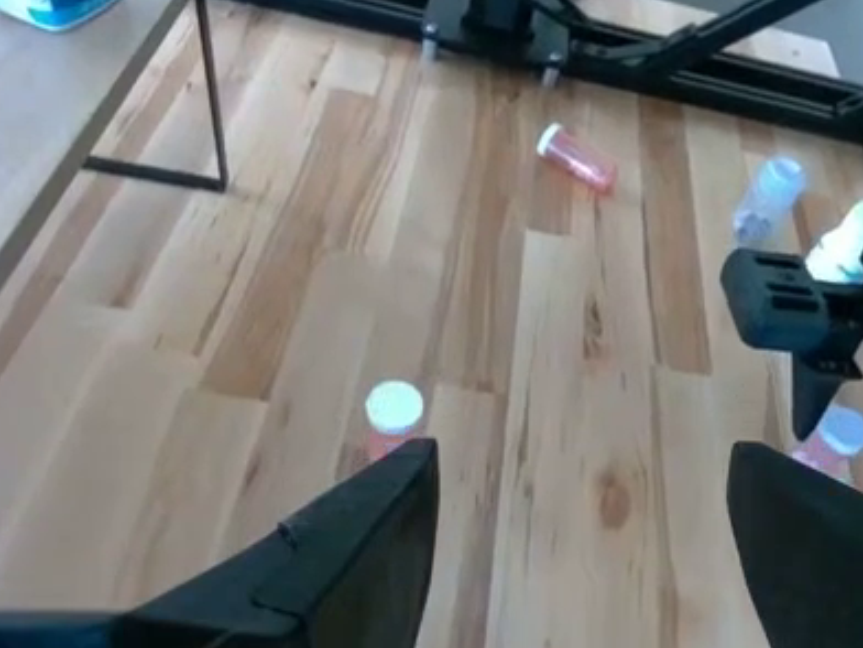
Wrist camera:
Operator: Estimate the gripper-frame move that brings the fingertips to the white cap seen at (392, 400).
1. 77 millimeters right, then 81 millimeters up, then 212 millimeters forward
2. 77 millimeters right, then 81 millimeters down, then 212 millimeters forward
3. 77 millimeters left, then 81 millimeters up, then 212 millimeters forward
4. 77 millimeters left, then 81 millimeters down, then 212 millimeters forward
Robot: 4
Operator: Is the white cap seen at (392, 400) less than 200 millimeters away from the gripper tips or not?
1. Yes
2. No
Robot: 2
